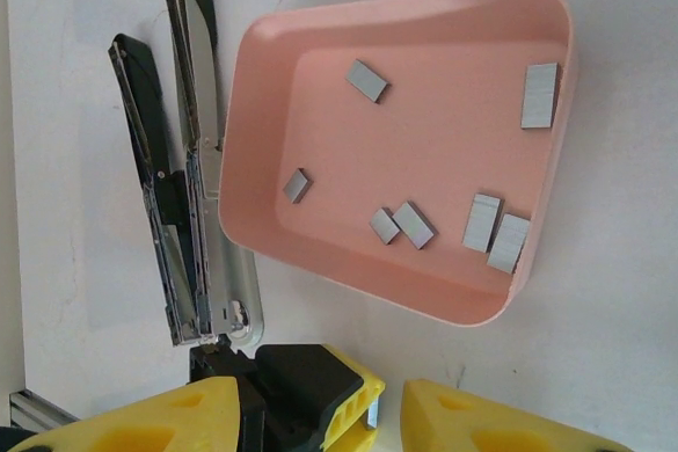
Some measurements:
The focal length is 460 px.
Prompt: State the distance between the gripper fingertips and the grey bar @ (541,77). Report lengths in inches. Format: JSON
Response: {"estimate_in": 6.8}

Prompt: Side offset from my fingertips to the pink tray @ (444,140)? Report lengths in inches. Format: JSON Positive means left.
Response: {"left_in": -2.5}

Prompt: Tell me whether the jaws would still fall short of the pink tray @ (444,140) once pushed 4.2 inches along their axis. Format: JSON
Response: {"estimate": true}

